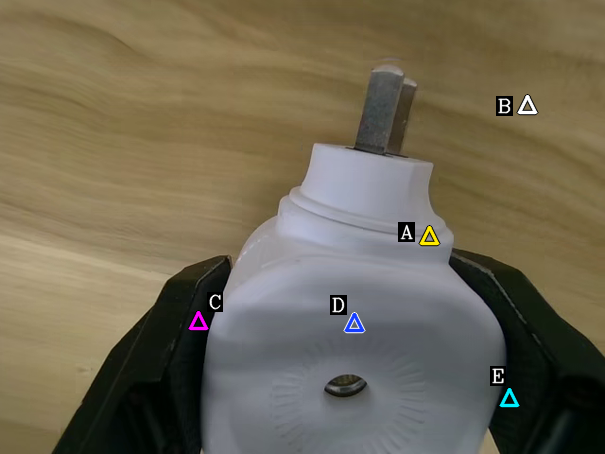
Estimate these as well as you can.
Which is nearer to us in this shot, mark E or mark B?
Mark E
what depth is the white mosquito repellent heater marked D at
6.5 cm
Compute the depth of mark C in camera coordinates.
7.1 cm
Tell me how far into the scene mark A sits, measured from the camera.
7.0 cm
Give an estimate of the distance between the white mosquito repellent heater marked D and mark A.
2.2 cm
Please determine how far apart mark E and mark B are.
8.4 cm
